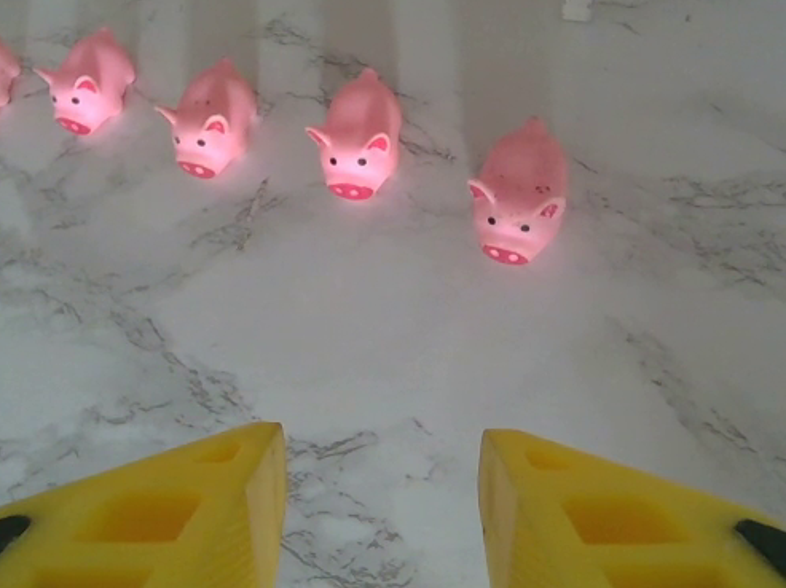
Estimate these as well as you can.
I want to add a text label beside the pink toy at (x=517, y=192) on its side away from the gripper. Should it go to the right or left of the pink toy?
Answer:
right
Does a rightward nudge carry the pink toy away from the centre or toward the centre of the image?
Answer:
away from the centre
